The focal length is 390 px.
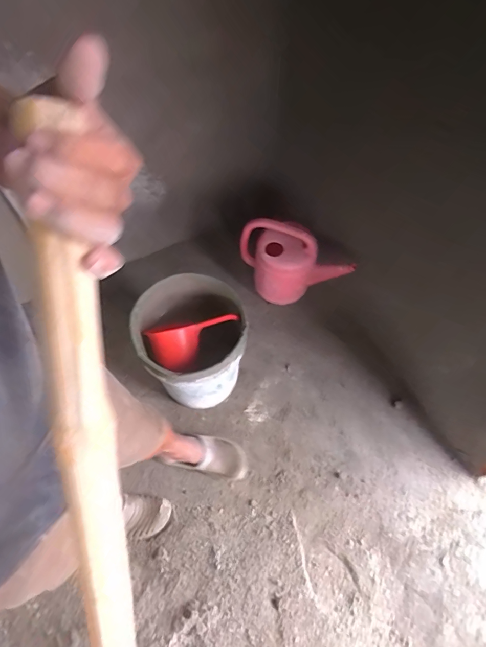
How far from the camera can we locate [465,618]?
1044 mm

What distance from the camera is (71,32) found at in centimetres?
74.1

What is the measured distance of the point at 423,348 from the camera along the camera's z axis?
3.685ft

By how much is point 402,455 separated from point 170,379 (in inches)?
31.42

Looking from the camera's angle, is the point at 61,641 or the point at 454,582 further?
the point at 454,582

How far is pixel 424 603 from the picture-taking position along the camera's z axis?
3.474 feet

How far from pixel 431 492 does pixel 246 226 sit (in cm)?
101.5

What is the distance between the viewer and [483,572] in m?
1.099

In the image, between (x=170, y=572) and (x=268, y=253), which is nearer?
(x=170, y=572)

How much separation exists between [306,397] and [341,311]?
0.318 meters

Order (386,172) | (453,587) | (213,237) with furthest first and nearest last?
(213,237)
(453,587)
(386,172)

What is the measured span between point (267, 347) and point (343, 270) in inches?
14.97

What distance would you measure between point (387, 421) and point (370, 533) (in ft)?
1.144

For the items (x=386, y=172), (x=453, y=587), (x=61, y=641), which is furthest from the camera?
(x=453, y=587)

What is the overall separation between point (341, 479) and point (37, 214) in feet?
3.888

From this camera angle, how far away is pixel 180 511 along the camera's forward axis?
114.5 centimetres

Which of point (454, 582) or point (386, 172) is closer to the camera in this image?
point (386, 172)

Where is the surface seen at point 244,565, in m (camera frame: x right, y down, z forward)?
(0.003, 0.639, 1.030)

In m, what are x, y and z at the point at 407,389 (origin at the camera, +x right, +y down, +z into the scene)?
(0.529, 0.213, 1.255)

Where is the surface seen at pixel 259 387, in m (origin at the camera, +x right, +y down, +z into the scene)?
(0.057, 0.219, 1.340)

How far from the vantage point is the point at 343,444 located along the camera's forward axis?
1.268 metres

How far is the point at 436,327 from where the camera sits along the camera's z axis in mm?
1045

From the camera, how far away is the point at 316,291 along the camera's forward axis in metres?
1.353
